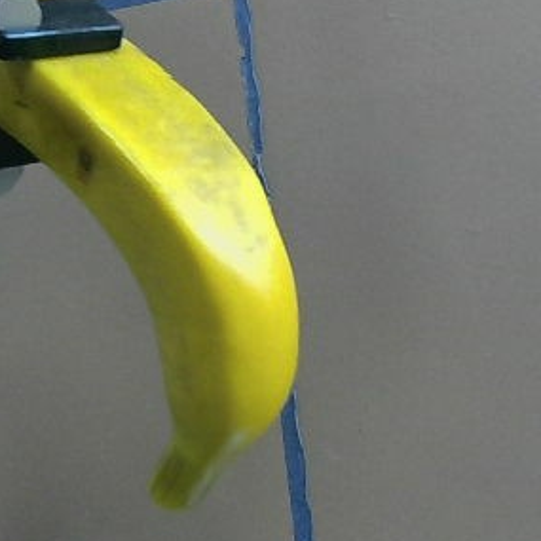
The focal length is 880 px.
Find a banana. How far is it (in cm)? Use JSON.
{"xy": [158, 171], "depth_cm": 18.5}
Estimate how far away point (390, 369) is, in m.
0.441
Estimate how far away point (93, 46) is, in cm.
20.5
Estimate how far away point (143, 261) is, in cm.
18.5
